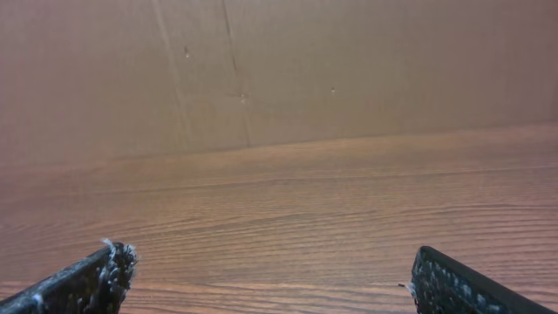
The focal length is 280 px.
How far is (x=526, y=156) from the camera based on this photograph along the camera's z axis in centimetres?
45.3

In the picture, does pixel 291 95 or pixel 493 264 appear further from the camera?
pixel 291 95

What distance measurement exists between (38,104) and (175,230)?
0.562 meters

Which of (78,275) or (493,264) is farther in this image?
(493,264)

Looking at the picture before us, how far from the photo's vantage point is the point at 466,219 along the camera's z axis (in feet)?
1.142

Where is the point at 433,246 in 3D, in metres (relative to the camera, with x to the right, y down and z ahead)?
(0.178, 0.103, 0.318)

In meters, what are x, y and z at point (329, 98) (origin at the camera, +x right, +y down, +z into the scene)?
(0.110, -0.119, 0.593)

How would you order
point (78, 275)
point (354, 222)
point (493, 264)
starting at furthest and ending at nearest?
point (354, 222) > point (493, 264) > point (78, 275)

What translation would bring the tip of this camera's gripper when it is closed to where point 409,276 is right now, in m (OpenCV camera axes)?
(0.137, 0.089, 0.195)

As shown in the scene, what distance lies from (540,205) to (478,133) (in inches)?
9.12

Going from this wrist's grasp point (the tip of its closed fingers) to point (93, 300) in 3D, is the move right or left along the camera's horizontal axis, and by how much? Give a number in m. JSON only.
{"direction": "left", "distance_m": 0.048}

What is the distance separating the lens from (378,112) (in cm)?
59.1

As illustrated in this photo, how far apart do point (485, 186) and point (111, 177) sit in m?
0.704

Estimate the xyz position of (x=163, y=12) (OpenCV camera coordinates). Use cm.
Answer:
(-22.6, -28.6, 56.2)

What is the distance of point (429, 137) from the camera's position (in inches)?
22.38

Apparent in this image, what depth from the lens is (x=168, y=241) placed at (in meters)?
0.400

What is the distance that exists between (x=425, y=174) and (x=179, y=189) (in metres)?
0.430

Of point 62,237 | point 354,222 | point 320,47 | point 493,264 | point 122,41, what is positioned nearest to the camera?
point 493,264

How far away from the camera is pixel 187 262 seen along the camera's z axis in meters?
0.355

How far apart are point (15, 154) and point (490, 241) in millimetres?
1057

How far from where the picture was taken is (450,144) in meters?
0.528

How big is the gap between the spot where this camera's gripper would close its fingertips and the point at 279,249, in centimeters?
27.0

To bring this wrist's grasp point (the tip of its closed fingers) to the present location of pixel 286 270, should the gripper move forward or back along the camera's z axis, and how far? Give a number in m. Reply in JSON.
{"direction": "forward", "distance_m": 0.226}

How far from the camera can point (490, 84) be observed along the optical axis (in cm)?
54.0

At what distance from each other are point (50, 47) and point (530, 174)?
938mm

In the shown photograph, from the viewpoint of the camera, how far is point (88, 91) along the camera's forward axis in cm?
65.5

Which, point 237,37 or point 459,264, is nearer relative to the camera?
point 459,264
